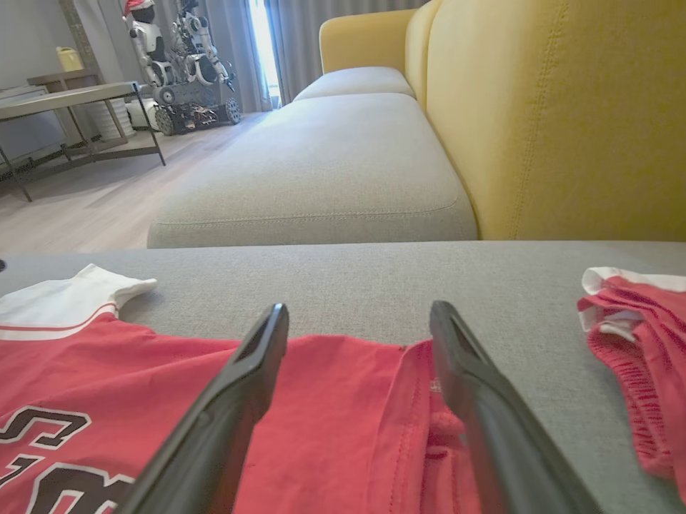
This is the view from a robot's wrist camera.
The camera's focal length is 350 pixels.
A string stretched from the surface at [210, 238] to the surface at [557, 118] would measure 506mm.
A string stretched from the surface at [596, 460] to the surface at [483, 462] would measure 142mm.
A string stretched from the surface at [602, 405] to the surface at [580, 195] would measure 347mm.
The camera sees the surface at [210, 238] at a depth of 572mm.
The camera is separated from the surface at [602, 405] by 178mm.
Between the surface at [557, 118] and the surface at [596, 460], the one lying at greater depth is the surface at [557, 118].
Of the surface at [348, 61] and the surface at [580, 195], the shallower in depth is the surface at [580, 195].
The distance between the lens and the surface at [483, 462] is 65mm.
